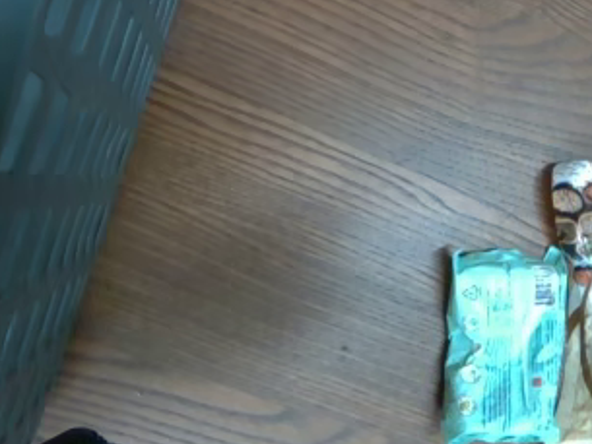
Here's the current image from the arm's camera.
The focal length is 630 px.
Question: Depth reading at pixel [416, 70]?
A: 0.746m B: 1.450m C: 2.817m D: 0.384m
Answer: D

Question: Range to pixel [515, 231]?
A: 0.108m B: 0.205m C: 0.728m D: 0.386m
Answer: D

Question: What is the distance between the camera and pixel [511, 30]?
A: 0.700m B: 0.383m
Answer: B

Question: If I'm looking through this camera, how far away is pixel [546, 185]?
A: 0.385m B: 0.223m C: 0.128m
Answer: A

Question: how far is it pixel [455, 361] to pixel [511, 30]
A: 0.210m B: 0.441m C: 0.048m D: 0.100m
Answer: A

Question: How much distance separates the camera from pixel [369, 233]?
A: 0.777m B: 0.192m C: 0.386m
Answer: C

Question: Let me know whether pixel [220, 49] is farther from the camera than 0.87m.
A: Yes B: No
Answer: B

